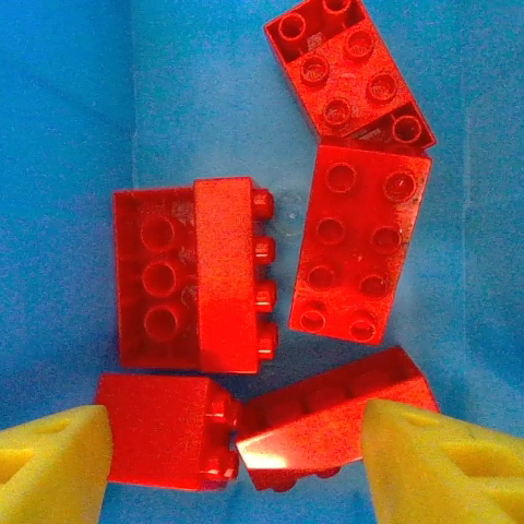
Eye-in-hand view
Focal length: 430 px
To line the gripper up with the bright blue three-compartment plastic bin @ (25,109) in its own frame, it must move 2.4 in up.
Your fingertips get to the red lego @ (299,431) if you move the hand 0.8 in right, 1.3 in down and 1.2 in forward.
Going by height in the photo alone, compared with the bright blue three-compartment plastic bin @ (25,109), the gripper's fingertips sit lower.
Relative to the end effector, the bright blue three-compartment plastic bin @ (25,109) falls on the left.
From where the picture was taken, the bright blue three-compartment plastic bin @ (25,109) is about 4.4 in away.
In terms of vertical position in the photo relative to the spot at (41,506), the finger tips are further up.
